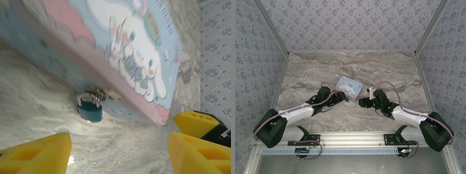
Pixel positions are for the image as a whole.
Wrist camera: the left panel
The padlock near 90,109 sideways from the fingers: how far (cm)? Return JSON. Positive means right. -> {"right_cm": -2.9}
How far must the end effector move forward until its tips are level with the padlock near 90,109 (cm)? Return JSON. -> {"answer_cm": 5.2}
